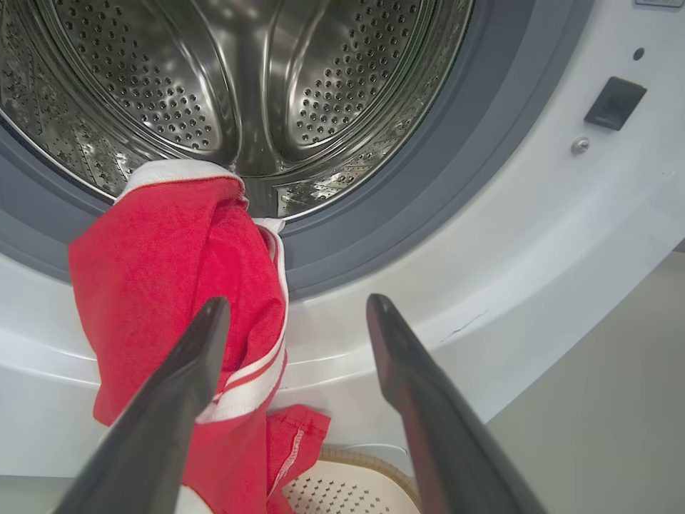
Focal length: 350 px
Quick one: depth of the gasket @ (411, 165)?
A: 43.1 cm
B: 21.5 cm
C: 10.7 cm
B: 21.5 cm
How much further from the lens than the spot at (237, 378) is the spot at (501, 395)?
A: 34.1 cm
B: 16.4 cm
B: 16.4 cm
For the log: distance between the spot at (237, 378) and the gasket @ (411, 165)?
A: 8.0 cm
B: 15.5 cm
B: 15.5 cm
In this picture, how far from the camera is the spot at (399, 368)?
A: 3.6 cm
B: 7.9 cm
B: 7.9 cm
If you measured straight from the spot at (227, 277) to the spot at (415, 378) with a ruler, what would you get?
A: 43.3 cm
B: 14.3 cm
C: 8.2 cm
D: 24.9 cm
B: 14.3 cm
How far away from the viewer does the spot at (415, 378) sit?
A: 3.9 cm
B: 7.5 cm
B: 7.5 cm
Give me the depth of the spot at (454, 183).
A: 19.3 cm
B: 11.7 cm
A: 19.3 cm
